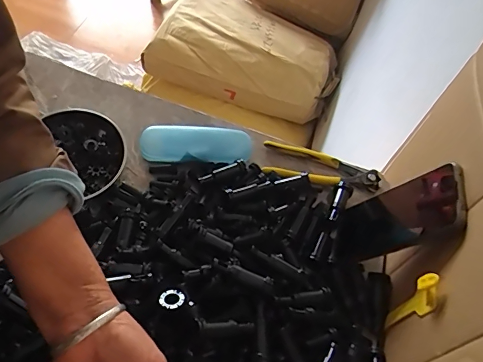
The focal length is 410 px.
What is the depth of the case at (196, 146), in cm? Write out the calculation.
Edge pixels: (138, 144), (252, 144)
True size across the view ~ 15.4 cm
Apparent size = 252 - 138 = 114 px
Depth = focal length * true size / apparent size = 410 * 15.4 / 114 = 55.4 cm
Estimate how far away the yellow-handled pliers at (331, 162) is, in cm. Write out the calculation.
Edge pixels: (263, 144), (380, 183)
True size across the view ~ 17.0 cm
Apparent size = sqrt((380 - 263)**2 + (183 - 144)**2) = 123 px
Depth = focal length * true size / apparent size = 410 * 17.0 / 123 = 56.7 cm
